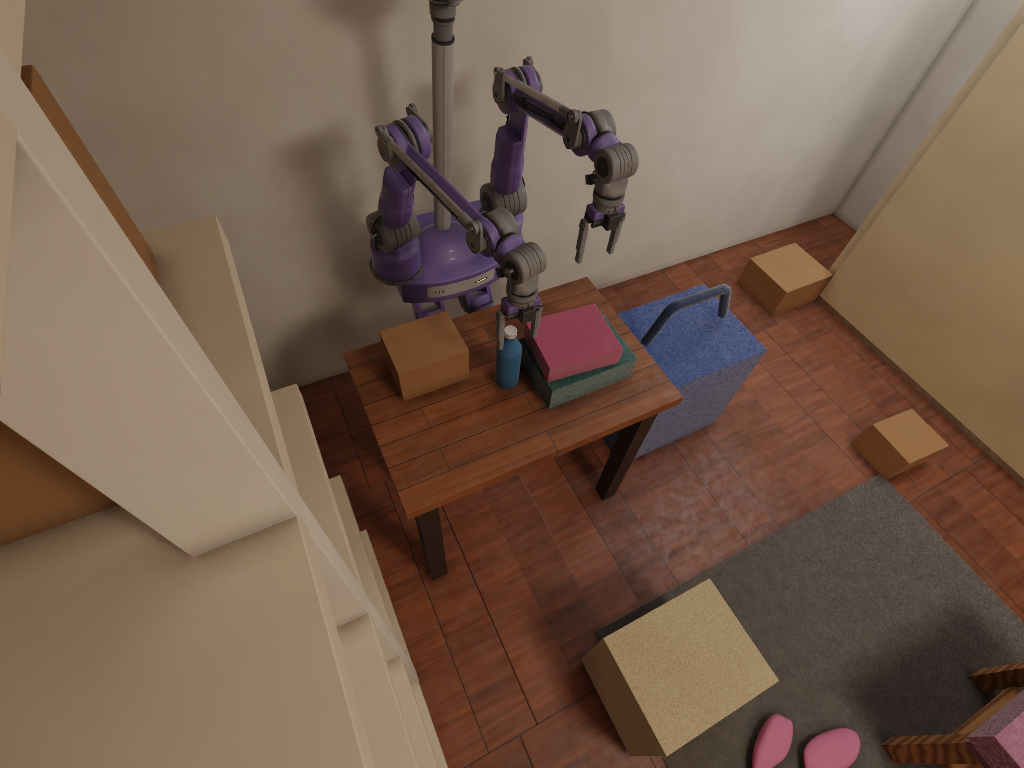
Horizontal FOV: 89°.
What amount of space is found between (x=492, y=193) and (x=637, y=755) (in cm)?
170.6

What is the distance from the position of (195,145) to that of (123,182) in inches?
8.56

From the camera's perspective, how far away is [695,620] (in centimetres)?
149.6

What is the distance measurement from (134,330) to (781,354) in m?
2.82

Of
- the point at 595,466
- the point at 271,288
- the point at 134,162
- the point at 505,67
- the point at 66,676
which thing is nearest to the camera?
the point at 66,676

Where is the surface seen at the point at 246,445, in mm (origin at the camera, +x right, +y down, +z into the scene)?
(-211, 49, 414)

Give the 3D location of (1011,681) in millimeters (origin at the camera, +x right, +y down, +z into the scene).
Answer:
(1594, 950, 1666)

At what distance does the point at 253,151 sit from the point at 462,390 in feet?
3.02

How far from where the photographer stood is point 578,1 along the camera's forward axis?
1.60 meters

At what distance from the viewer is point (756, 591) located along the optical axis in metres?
1.93

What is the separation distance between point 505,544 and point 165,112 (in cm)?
169.9

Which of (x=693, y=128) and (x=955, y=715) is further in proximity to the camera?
(x=693, y=128)

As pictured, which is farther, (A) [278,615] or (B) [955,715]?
(B) [955,715]

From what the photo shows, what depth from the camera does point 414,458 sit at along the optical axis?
1.36 meters

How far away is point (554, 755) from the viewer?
1.62 metres

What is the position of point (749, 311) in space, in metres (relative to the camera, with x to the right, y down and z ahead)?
(1.272, -0.388, 2.796)

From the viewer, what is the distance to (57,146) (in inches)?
9.59

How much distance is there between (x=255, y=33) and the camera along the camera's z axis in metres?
1.30

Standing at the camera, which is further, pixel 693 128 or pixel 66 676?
pixel 693 128

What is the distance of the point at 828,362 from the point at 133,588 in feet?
9.51

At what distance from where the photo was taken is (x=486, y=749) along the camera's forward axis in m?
1.61

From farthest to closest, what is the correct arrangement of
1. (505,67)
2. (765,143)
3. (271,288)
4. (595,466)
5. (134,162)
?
(765,143) > (595,466) > (271,288) > (505,67) > (134,162)

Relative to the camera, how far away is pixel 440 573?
1.87m
